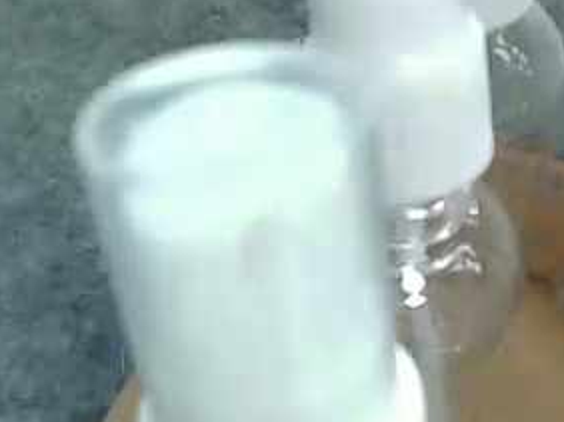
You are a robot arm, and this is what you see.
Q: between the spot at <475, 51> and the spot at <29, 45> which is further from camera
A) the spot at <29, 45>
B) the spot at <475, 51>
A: A)
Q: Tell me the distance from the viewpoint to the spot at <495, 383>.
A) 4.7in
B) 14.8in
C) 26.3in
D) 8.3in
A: D)
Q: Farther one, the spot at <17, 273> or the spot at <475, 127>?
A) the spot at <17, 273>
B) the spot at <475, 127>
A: A)
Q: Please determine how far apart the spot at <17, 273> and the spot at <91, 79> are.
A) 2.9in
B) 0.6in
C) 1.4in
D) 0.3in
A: A)
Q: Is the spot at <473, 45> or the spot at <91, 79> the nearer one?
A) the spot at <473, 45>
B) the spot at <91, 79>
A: A)
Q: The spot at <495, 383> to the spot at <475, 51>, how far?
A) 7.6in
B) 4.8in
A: B)
